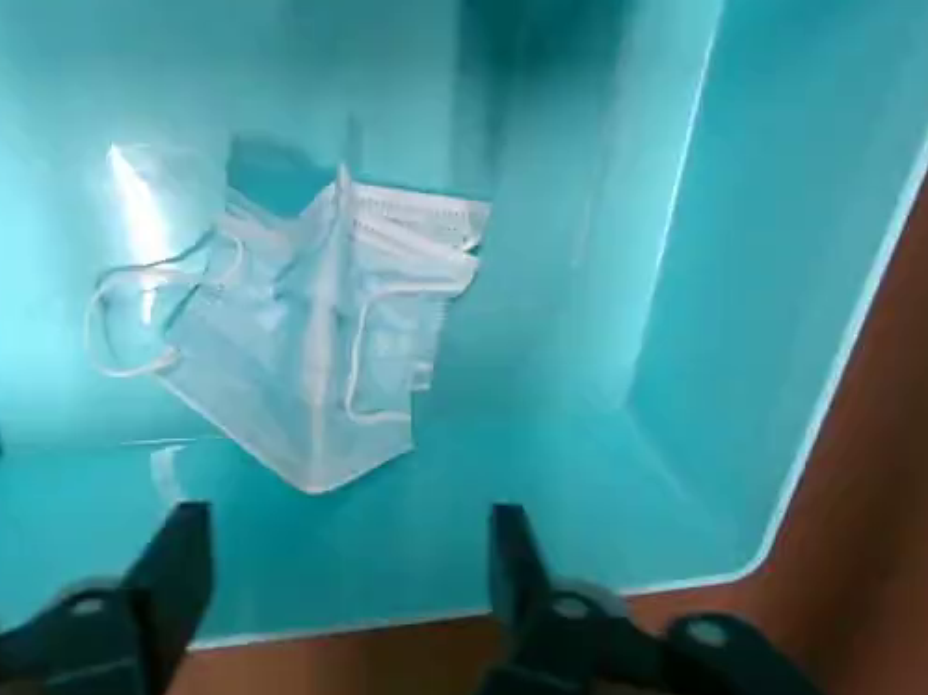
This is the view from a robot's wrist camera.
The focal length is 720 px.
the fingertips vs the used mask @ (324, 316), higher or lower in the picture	lower
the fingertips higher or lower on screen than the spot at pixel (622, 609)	higher
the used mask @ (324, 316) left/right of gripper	left
